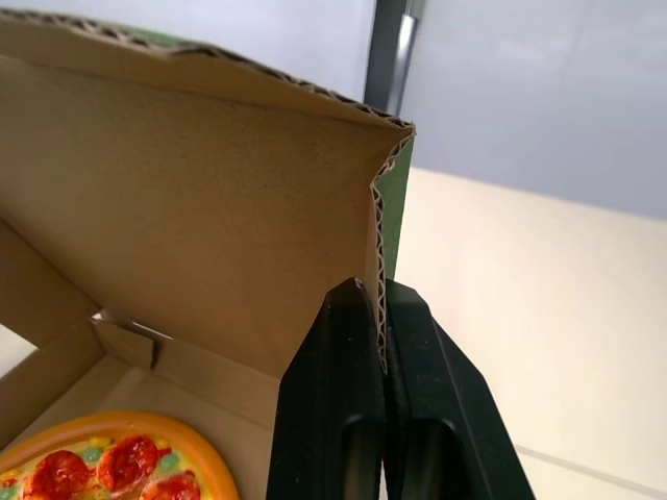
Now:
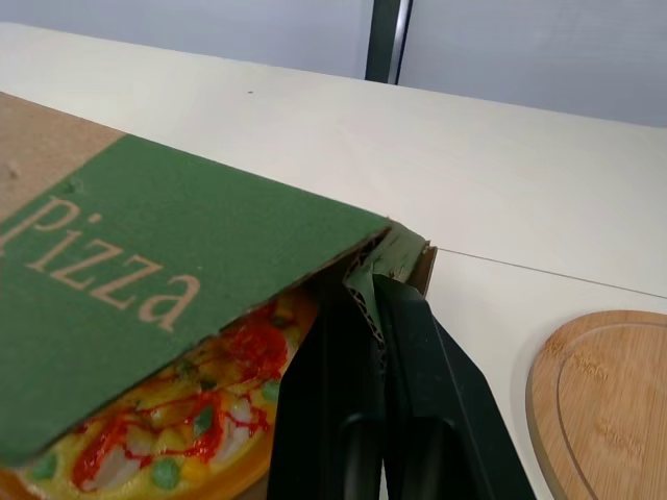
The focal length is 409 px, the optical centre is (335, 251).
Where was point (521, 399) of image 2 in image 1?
out of view
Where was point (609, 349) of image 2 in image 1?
out of view
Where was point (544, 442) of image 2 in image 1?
out of view
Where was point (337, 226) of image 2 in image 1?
moved
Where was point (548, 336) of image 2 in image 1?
out of view
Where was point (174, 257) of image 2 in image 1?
moved
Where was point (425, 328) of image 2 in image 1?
on the gripper
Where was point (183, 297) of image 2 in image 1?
moved
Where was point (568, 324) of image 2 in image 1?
out of view
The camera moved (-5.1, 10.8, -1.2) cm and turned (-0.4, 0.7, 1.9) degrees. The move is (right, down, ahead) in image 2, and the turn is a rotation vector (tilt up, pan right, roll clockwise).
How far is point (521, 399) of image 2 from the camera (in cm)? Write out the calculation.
Match in image 1: out of view, so can't triangulate
Depth ≈ 22.8 cm
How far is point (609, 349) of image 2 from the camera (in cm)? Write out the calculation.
Match in image 1: out of view, so can't triangulate
Depth ≈ 24.8 cm
